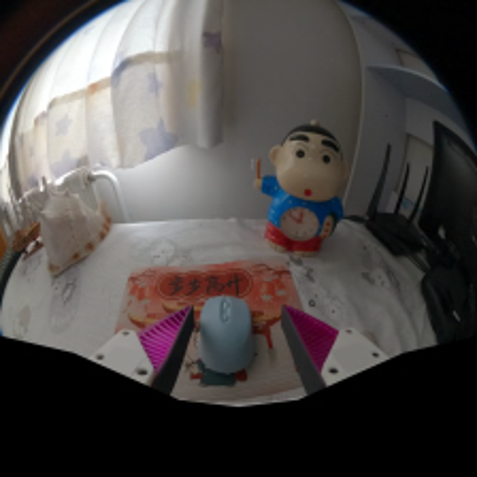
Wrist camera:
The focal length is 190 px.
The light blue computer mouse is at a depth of 170 mm.
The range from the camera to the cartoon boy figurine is 265 mm.
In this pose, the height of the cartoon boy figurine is 205 mm.
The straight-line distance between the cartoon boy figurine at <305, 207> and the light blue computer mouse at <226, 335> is 206 mm.
